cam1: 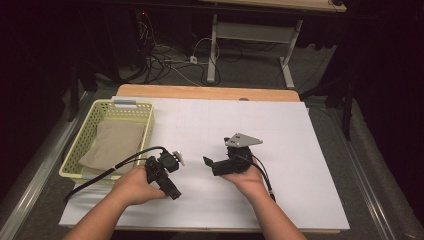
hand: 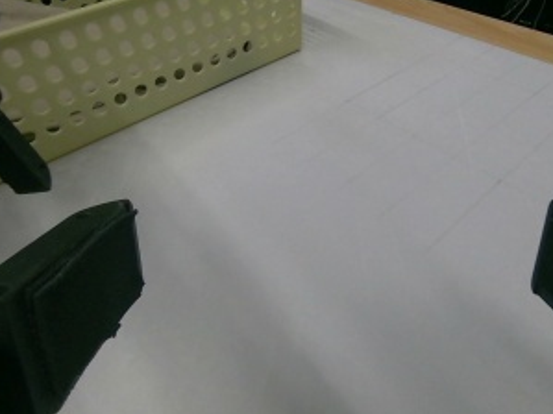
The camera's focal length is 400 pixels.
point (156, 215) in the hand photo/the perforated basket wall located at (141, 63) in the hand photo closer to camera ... Point (156, 215) in the hand photo.
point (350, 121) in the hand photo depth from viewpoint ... 273 mm.
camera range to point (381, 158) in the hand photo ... 244 mm.
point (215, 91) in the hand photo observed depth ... 316 mm.
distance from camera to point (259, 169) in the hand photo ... 247 mm.
